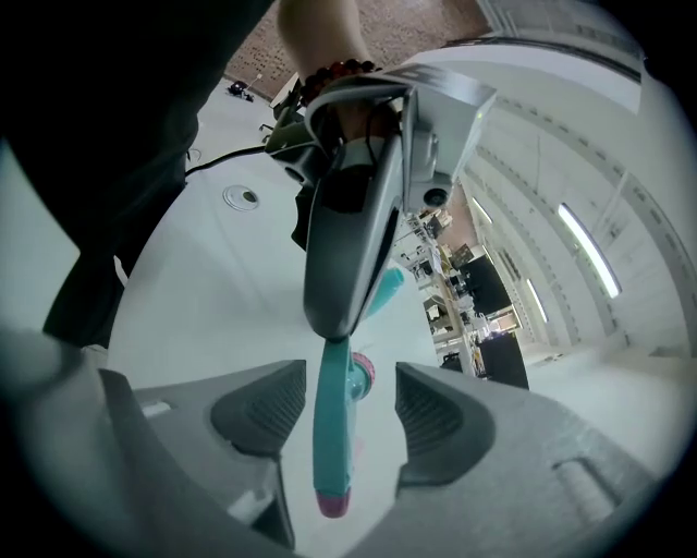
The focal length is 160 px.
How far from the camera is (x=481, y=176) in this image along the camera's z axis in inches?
128.30

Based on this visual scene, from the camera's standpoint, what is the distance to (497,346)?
110.7 centimetres

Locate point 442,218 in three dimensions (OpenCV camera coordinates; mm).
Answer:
(3184, -2126, 5048)

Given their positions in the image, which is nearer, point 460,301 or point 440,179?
point 440,179

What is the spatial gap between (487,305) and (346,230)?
71.43 inches

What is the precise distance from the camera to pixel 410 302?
0.564m

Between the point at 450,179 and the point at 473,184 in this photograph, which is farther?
the point at 473,184

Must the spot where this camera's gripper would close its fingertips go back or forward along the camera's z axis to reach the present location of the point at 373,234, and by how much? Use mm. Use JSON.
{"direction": "back", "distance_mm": 27}

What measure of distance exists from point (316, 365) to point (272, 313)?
97mm

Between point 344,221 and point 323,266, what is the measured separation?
25 millimetres

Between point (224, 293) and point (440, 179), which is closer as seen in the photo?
point (440, 179)

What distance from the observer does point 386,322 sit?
0.401 metres

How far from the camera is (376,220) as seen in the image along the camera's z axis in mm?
79

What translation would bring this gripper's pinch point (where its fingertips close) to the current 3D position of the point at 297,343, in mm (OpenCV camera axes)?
(-66, 36, 109)

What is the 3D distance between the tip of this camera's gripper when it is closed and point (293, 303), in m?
0.154

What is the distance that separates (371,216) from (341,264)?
0.028 m

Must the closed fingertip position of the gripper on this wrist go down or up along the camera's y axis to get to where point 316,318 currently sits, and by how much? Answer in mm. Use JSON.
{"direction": "up", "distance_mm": 31}

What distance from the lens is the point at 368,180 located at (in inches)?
3.07

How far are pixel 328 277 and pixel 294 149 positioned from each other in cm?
10.1

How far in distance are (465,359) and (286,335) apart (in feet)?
5.144

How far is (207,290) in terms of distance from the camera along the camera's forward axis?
0.156 m

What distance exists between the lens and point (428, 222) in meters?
2.236

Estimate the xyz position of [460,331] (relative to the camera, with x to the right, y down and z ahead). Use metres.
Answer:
(0.966, 0.455, 1.258)

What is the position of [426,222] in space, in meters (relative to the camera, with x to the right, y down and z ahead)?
(1.140, -0.859, 2.266)

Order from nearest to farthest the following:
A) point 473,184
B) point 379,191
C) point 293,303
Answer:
point 379,191 → point 293,303 → point 473,184

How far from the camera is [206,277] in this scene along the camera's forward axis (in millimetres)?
159

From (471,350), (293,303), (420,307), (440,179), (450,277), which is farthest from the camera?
(450,277)
